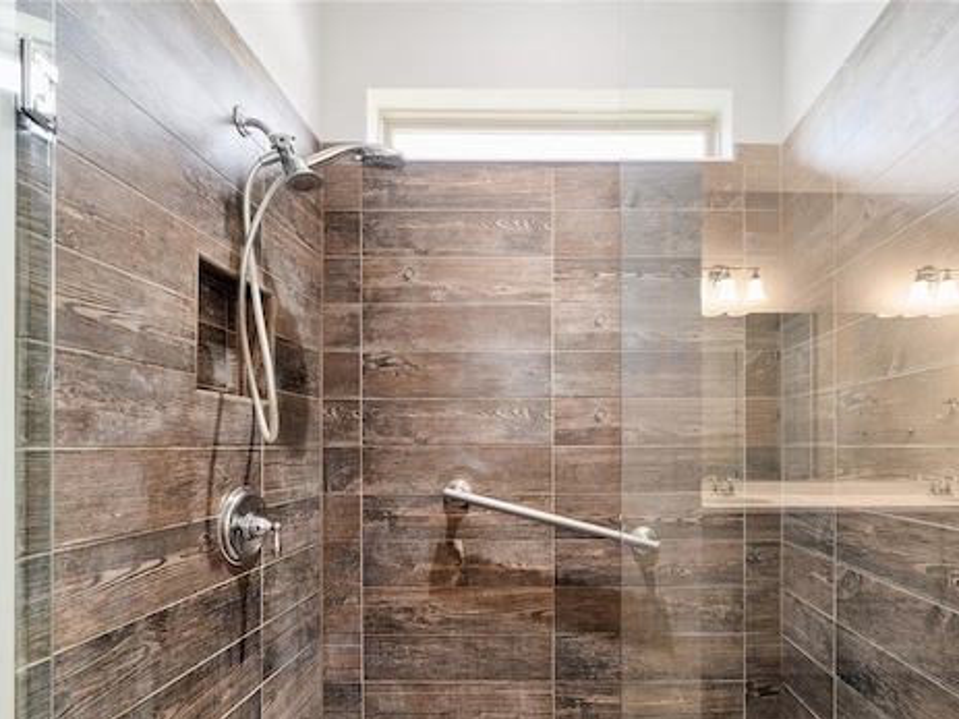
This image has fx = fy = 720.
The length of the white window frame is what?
Maybe 1.17 m.

